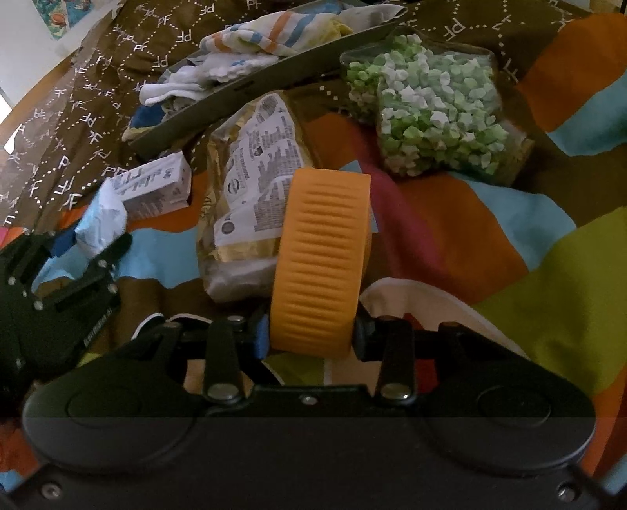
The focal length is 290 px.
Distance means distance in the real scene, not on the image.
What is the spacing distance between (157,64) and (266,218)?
0.528 m

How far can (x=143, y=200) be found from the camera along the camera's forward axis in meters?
0.275

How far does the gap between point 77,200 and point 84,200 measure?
1.5 centimetres

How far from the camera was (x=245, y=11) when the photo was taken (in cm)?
42.4

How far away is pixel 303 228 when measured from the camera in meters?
0.129

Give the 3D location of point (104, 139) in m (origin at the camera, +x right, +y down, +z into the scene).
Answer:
(-0.417, -0.210, 0.420)

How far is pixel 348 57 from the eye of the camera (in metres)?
0.244

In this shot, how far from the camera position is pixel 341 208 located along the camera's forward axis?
0.129 metres

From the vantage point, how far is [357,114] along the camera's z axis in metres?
0.261

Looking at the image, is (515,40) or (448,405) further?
(515,40)

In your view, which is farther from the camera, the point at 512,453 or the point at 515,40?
the point at 515,40

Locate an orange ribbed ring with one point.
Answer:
(321, 259)

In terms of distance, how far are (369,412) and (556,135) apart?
25.9cm

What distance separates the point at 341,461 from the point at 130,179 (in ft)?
1.161

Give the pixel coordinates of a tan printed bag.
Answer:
(251, 196)

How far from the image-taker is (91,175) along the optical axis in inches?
14.18

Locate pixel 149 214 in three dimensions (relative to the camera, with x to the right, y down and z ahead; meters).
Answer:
(-0.194, -0.039, 0.291)

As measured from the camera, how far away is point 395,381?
0.061 meters

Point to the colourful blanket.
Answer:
(549,275)

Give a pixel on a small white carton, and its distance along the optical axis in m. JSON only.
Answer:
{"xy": [153, 188], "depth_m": 0.268}

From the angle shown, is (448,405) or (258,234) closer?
(448,405)
